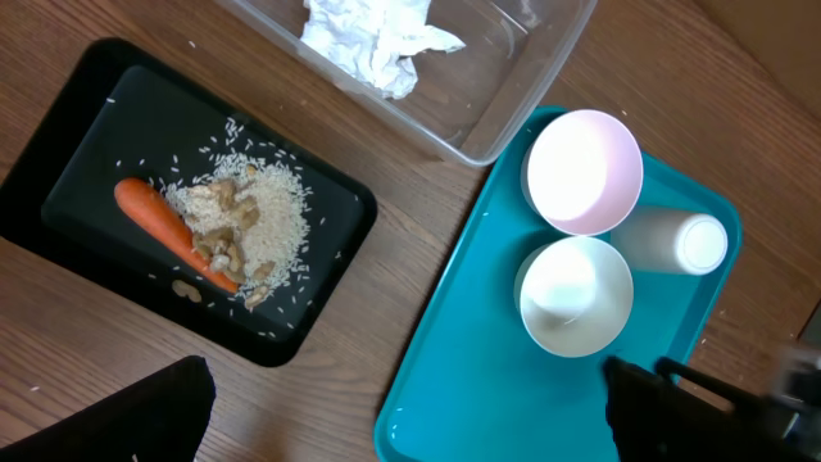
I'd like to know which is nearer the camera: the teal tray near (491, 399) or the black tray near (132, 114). The black tray sits closer.
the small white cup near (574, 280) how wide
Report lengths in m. Somewhere near 0.116 m.
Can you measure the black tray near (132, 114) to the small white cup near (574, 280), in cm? About 45.6 cm.
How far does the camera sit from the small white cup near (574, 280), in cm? Its depth is about 44.1 cm.
